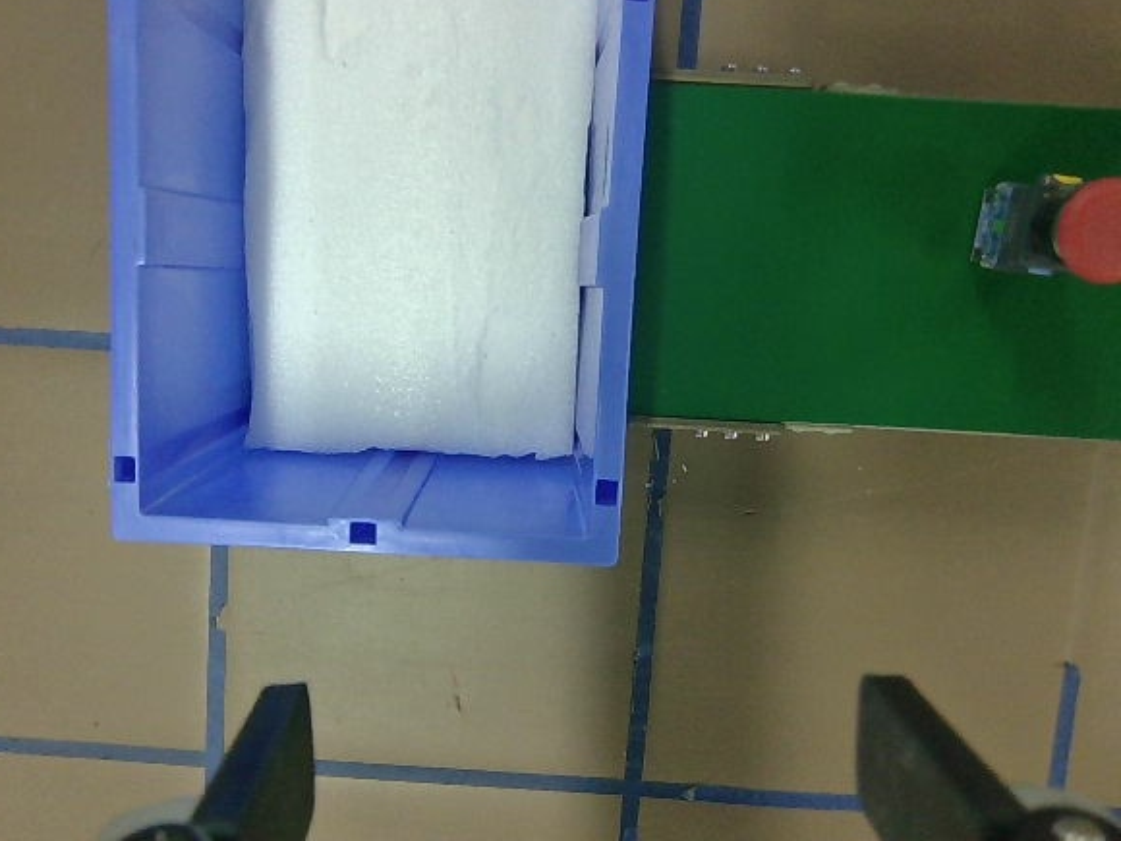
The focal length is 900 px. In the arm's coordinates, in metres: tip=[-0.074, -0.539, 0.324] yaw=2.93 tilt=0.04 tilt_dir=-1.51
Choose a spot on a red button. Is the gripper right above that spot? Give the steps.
Red button: at (1073, 231)
Where the gripper would land: (543, 450)
Offset right in the image: about 0.189 m
Offset up in the image: about 0.096 m
Image right, in the arm's axes = (cos(yaw), sin(yaw)) = (cos(2.93), sin(2.93)) = (-0.978, 0.210)
Image up, in the arm's axes = (-sin(yaw), cos(yaw)) = (-0.210, -0.978)
Move = offset right * image right + offset up * image up = 0.189 * (-0.978, 0.210) + 0.096 * (-0.210, -0.978) = (-0.205, -0.054) m
Goal = tip + move = (-0.074, -0.539) + (-0.205, -0.054) = (-0.279, -0.593) m
Length of the move = sqrt((-0.205)^2 + (-0.054)^2) = 0.212 m
Lined up (within 0.02 m)? 0.212 >= 0.02, so no
